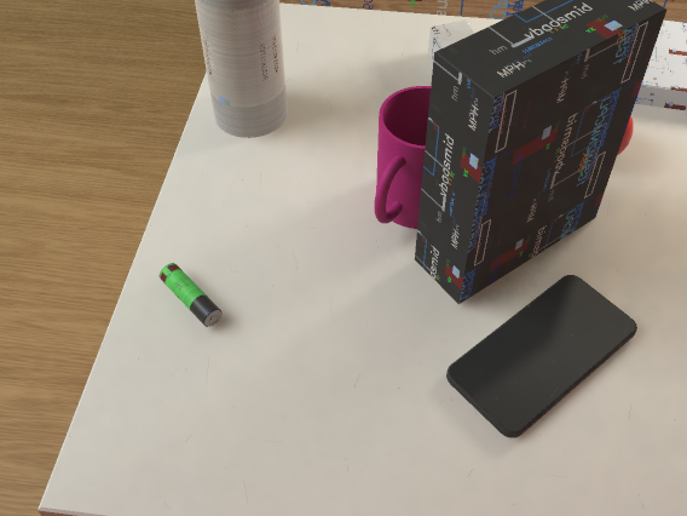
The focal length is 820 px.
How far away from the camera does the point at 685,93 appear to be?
32.35 inches

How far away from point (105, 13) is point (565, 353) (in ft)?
5.650

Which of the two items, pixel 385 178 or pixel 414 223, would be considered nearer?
pixel 385 178

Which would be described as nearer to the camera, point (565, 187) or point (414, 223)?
point (565, 187)

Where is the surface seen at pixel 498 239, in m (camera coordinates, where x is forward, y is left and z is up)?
(0.650, -0.124, 0.015)

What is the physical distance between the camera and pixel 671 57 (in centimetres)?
85.3

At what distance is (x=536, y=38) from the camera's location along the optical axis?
0.549m

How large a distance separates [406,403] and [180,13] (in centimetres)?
163.5

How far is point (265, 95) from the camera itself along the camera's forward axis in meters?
0.780

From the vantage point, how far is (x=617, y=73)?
0.588 metres

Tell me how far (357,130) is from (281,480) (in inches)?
14.68

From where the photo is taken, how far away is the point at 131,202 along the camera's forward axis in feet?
5.336

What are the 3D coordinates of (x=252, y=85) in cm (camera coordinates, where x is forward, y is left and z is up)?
(76.5, 8.6, 16.3)

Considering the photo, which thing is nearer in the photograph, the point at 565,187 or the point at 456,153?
the point at 456,153

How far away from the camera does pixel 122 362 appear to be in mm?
655

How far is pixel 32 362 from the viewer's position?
1399 millimetres

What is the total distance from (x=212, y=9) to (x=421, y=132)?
217 mm
